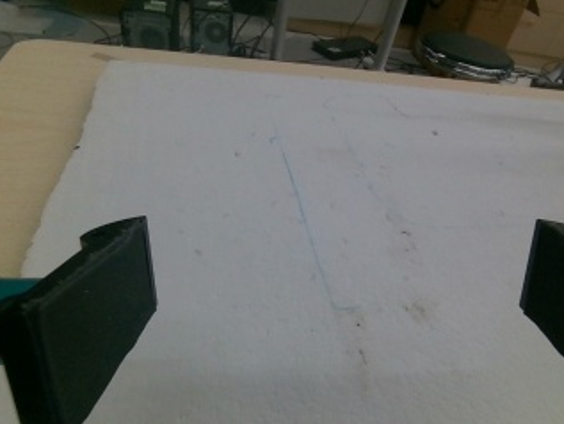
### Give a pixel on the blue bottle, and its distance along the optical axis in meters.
I can't answer that: there isn't a blue bottle in the photo.

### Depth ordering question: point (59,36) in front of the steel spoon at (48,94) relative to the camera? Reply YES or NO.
There isn't a steel spoon in this view.

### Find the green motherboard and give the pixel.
I can't see the green motherboard here.

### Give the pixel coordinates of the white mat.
(305,220)

